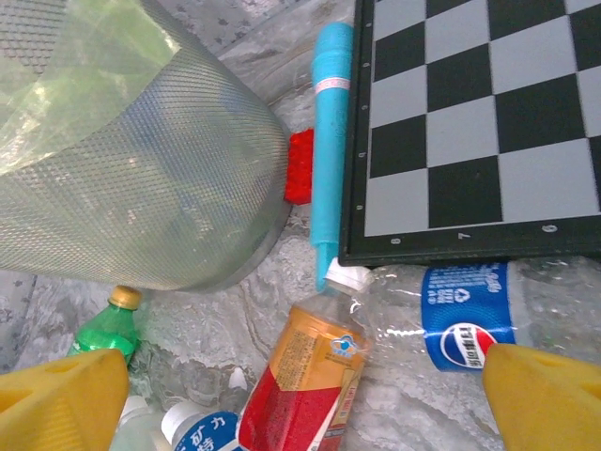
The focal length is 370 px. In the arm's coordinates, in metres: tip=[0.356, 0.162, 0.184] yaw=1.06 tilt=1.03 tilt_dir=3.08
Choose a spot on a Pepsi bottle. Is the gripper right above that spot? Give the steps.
Pepsi bottle: at (443, 314)
Spot straight below the gripper: (454, 378)
Gap right in the image ~ 0.007 m (measured in the arm's xy plane; from this camera angle, the point appears left of the landing spot)
Gap up in the image ~ 0.029 m
Image right, in the arm's axes = (cos(yaw), sin(yaw)) = (cos(1.06), sin(1.06)) = (0.489, 0.872)
Image up, in the arm's axes = (-sin(yaw), cos(yaw)) = (-0.872, 0.489)
Move = gap right * image right + gap up * image up = 0.007 * (0.489, 0.872) + 0.029 * (-0.872, 0.489) = (-0.022, 0.020) m
Target = tip + move = (0.356, 0.162) + (-0.022, 0.020) = (0.334, 0.182) m
Distance to move = sqrt((-0.022)**2 + 0.020**2) = 0.030 m
Lined up (within 0.02 m)? 0.030 >= 0.02, so no
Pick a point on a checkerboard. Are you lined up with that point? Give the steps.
Checkerboard: at (474, 155)
Spot straight below the gripper: (454, 378)
Gap right in the image ~ 0.036 m
Gap up in the image ~ 0.118 m
Image right, in the arm's axes = (cos(yaw), sin(yaw)) = (cos(1.06), sin(1.06)) = (0.489, 0.872)
Image up, in the arm's axes = (-sin(yaw), cos(yaw)) = (-0.872, 0.489)
Move = gap right * image right + gap up * image up = 0.036 * (0.489, 0.872) + 0.118 * (-0.872, 0.489) = (-0.085, 0.089) m
Target = tip + move = (0.356, 0.162) + (-0.085, 0.089) = (0.271, 0.251) m
Distance to move = sqrt((-0.085)**2 + 0.089**2) = 0.123 m
Lined up (within 0.02 m)? 0.123 >= 0.02, so no
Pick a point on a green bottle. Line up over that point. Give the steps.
Green bottle: at (109, 331)
Spot straight below the gripper: (454, 378)
Gap right in the image ~ -0.339 m
Gap up in the image ~ 0.060 m
Image right, in the arm's axes = (cos(yaw), sin(yaw)) = (cos(1.06), sin(1.06)) = (0.489, 0.872)
Image up, in the arm's axes = (-sin(yaw), cos(yaw)) = (-0.872, 0.489)
Move = gap right * image right + gap up * image up = -0.339 * (0.489, 0.872) + 0.060 * (-0.872, 0.489) = (-0.218, -0.266) m
Target = tip + move = (0.356, 0.162) + (-0.218, -0.266) = (0.138, -0.104) m
Distance to move = sqrt((-0.218)**2 + (-0.266)**2) = 0.344 m
Lined up before the move (within 0.02 m)? 0.344 >= 0.02, so no
